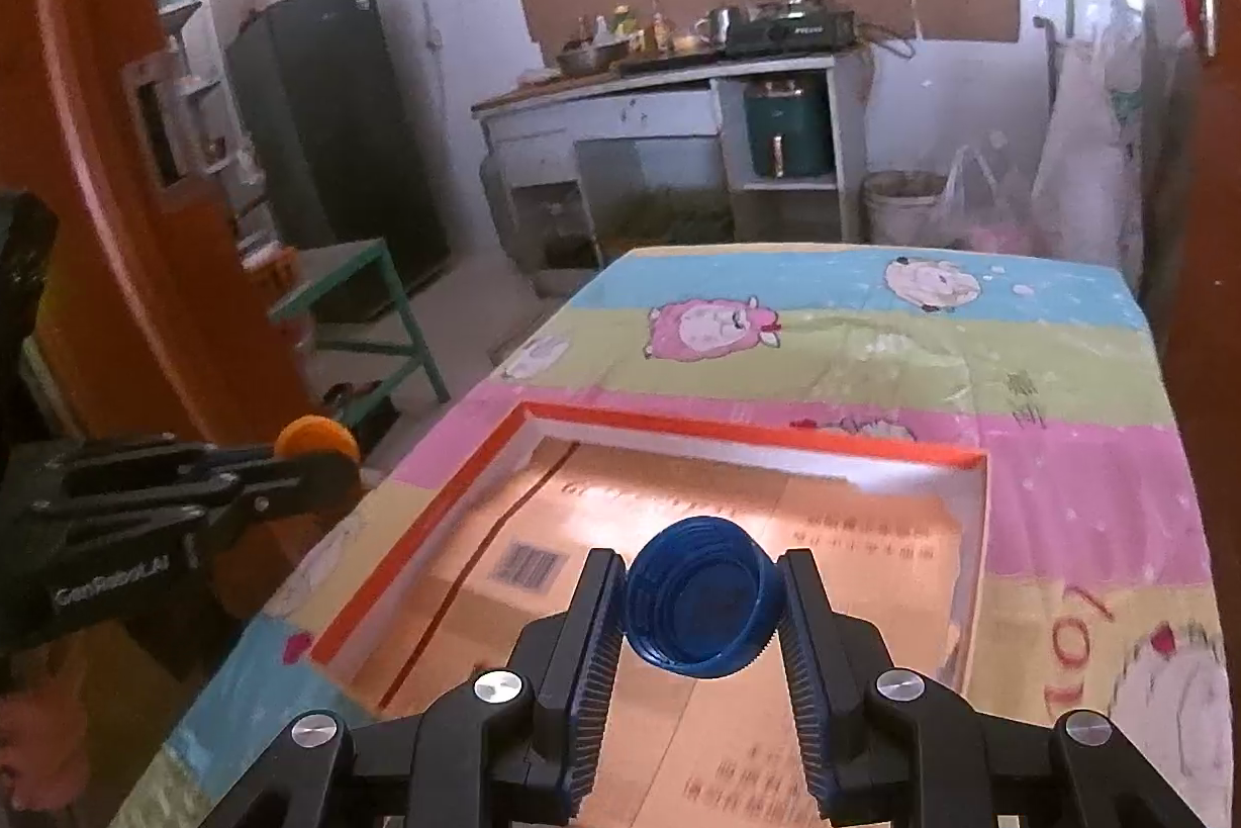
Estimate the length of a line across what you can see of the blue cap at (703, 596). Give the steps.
Real span ≈ 3.1 cm
Endpoints: (678, 674), (729, 521)
Span in pixels = √((729 - 678)² + (674 - 521)²) = 161 px
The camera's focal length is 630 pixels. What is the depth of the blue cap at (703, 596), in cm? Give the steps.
Distance from the camera = focal length × real span / span in pixels = 630 × 3.1 / 161 = 12.1 cm
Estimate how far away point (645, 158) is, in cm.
205.3
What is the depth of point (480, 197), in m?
2.655
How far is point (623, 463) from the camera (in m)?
0.389
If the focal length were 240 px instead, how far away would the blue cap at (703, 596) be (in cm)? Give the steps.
Distance from the camera = focal length × real span / span in pixels = 240 × 3.1 / 161 = 4.6 cm
